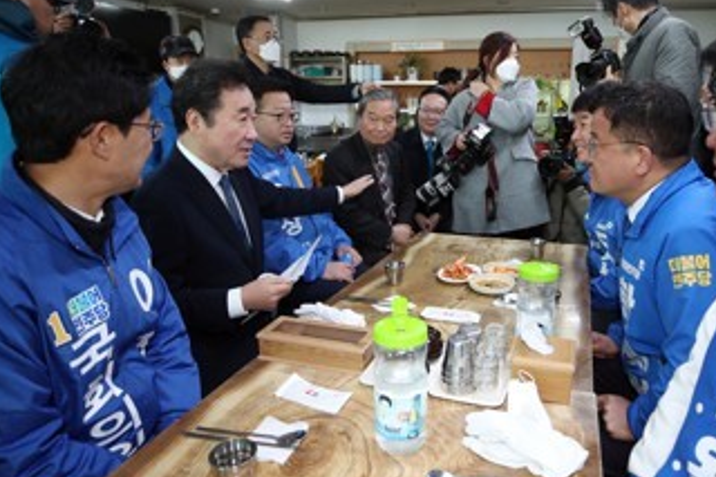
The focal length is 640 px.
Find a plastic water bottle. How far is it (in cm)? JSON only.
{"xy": [401, 381], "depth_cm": 88.8}
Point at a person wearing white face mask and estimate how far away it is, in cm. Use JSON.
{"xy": [511, 142], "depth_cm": 275.5}
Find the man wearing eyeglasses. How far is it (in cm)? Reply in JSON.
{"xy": [43, 305], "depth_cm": 96.6}
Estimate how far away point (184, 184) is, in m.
1.55
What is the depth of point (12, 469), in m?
0.88
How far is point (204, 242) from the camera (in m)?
1.57
